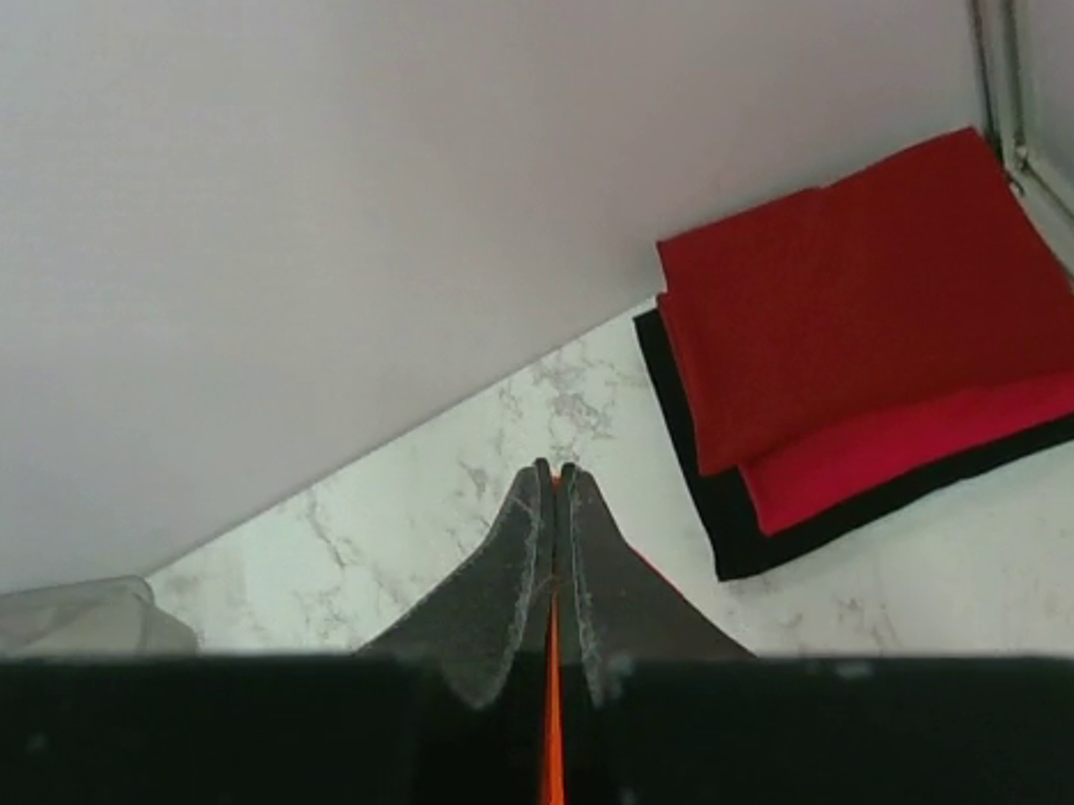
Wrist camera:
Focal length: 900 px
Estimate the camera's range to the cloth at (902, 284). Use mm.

592

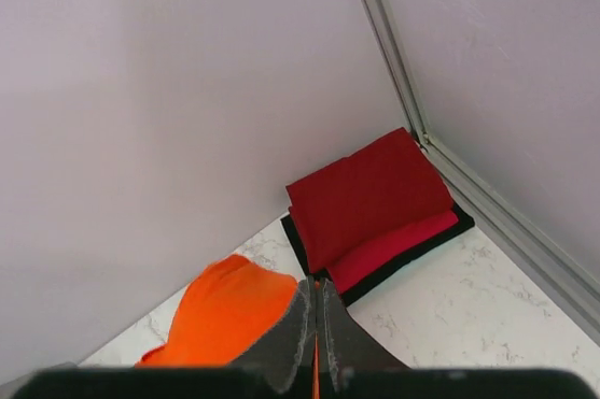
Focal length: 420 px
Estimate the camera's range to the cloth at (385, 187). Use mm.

699

